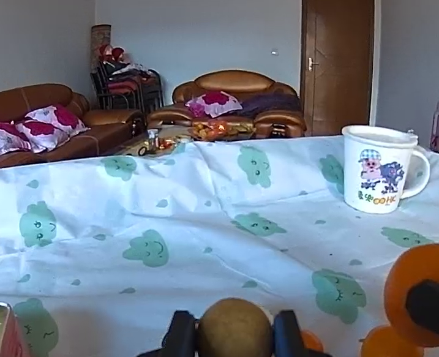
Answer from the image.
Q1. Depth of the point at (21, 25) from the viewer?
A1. 309.5cm

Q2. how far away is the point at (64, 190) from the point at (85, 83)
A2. 434.2cm

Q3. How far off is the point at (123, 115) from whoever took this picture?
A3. 365.5cm

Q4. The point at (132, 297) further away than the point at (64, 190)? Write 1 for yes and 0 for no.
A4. 0

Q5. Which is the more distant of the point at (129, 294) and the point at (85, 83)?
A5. The point at (85, 83)

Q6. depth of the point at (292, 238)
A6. 37.6cm

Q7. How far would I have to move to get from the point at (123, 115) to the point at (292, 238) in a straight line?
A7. 351.2cm

